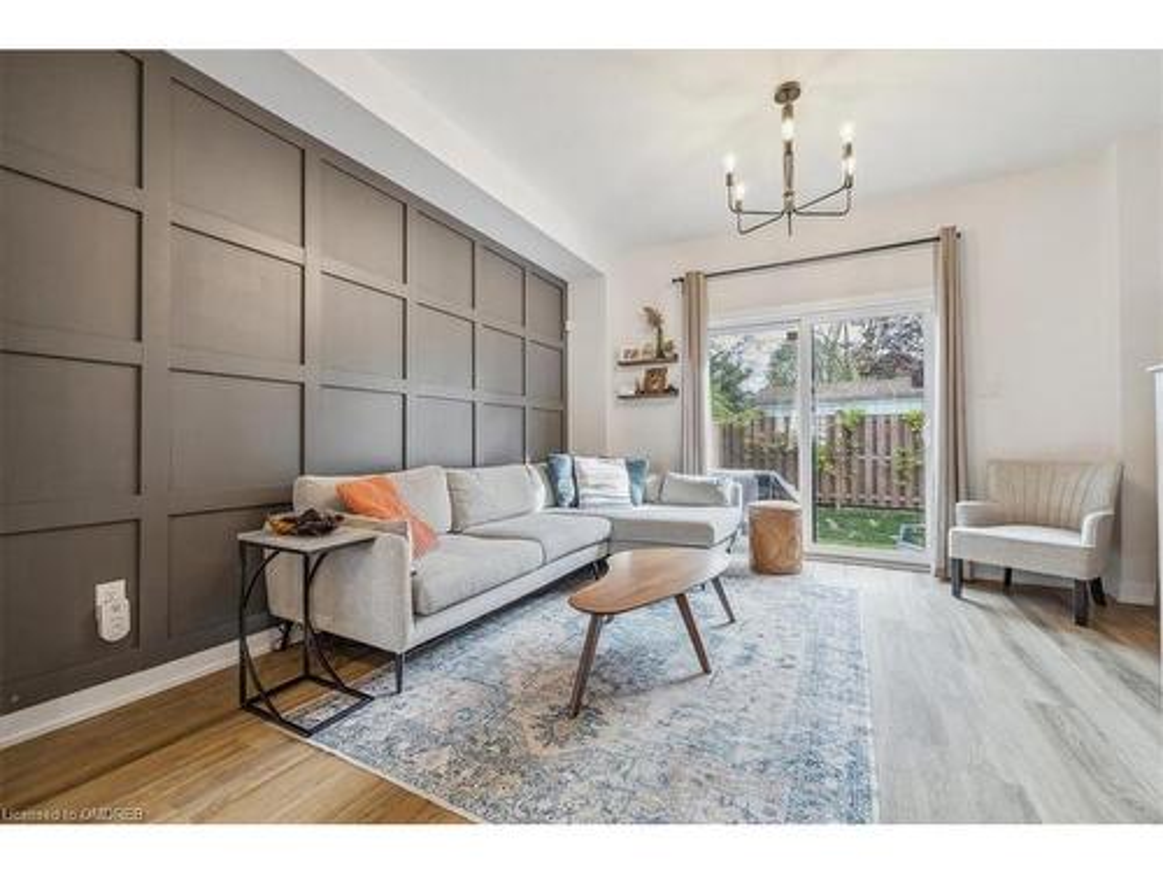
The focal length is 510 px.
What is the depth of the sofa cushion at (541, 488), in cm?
384.6
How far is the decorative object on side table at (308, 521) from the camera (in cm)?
191.9
